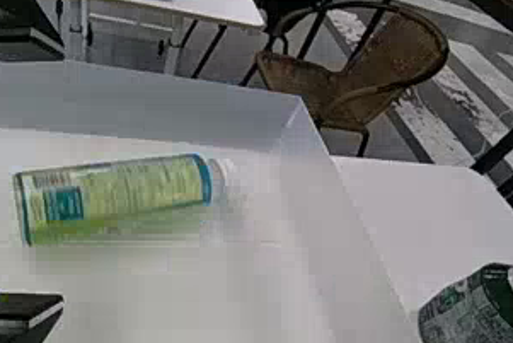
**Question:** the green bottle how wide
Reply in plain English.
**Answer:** Probably around 54 millimetres.

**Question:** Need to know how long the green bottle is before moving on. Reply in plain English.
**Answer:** It comes to about 164 millimetres.

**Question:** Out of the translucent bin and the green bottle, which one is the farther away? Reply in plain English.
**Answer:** The translucent bin, by depth.

